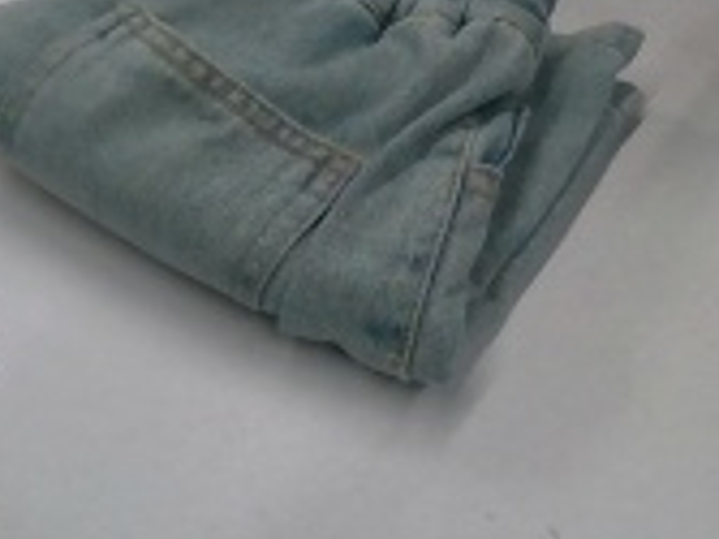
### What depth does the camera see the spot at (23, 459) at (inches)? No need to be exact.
10

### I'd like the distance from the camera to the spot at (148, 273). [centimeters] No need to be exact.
29

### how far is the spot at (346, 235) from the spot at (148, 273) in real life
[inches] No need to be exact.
3

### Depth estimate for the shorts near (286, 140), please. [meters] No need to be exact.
0.26

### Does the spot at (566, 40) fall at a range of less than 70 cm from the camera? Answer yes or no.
yes

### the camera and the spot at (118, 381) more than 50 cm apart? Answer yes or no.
no

